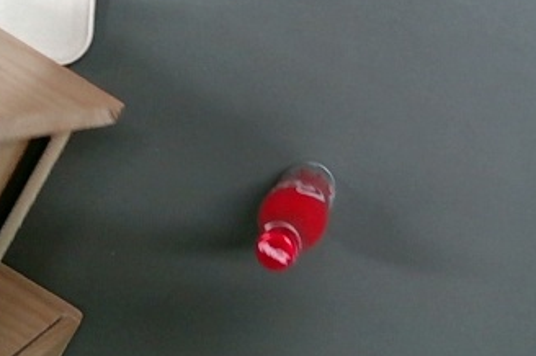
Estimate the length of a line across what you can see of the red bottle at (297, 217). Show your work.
Physical size ≈ 5.2 cm
Edges: (260, 207), (326, 225)
Size in pixels = sqrt((326 - 260)^2 + (225 - 207)^2) = 68 px
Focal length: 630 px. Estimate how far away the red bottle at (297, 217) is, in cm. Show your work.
Depth = focal length * physical size / size in pixels = 630 * 5.2 / 68 = 48.2 cm
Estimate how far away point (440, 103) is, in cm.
58.4
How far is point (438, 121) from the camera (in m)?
0.59
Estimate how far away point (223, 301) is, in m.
0.62
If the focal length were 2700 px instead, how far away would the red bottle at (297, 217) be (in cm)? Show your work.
Depth = focal length * physical size / size in pixels = 2700 * 5.2 / 68 = 206.5 cm
